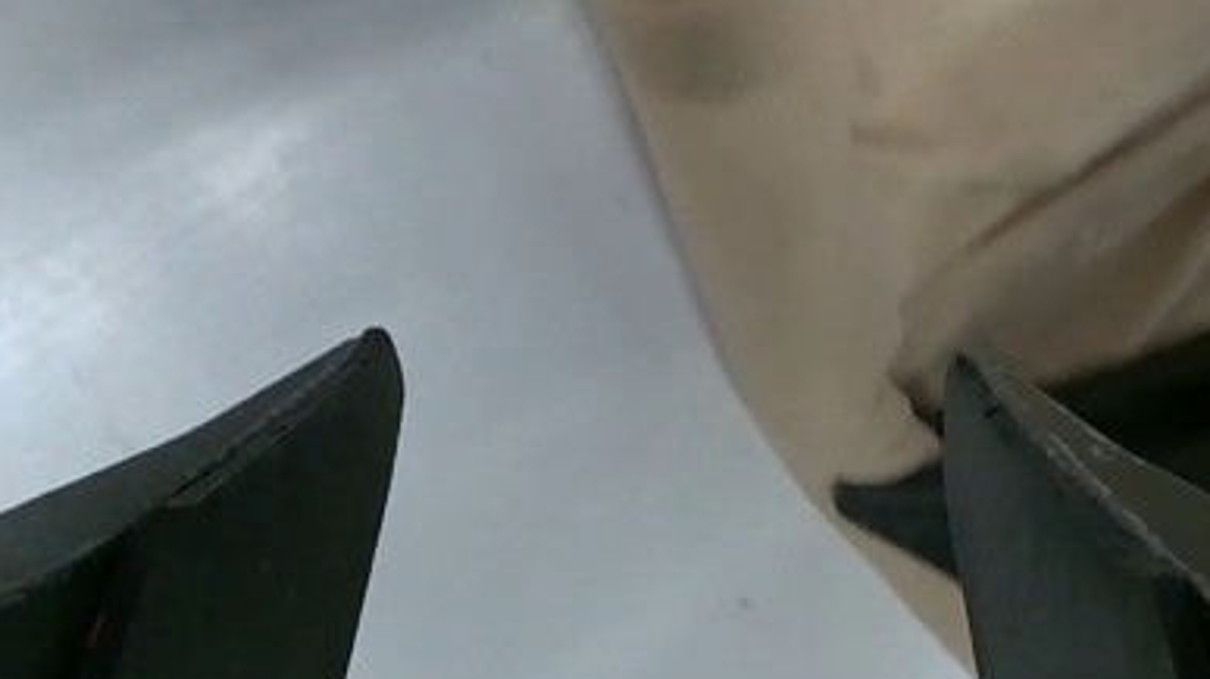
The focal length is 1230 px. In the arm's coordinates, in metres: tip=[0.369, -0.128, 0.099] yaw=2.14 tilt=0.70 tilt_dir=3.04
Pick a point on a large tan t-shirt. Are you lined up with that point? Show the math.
Large tan t-shirt: at (1092, 4)
Where the gripper would land if it went straight down: (462, 172)
Offset right in the picture ≈ 0.147 m
Offset up in the picture ≈ 0.021 m
Picture right, in the arm's axes = (cos(yaw), sin(yaw)) = (cos(2.14), sin(2.14)) = (-0.539, 0.842)
Picture up, in the arm's axes = (-sin(yaw), cos(yaw)) = (-0.842, -0.539)
Move = offset right · picture right + offset up · picture up = 0.147 · (-0.539, 0.842) + 0.021 · (-0.842, -0.539) = (-0.097, 0.112) m
New position = tip + move = (0.369, -0.128) + (-0.097, 0.112) = (0.272, -0.016) m
Distance to move = √((-0.097)² + 0.112²) = 0.148 m
Lined up (within 0.02 m)? 0.148 ≥ 0.02, so no
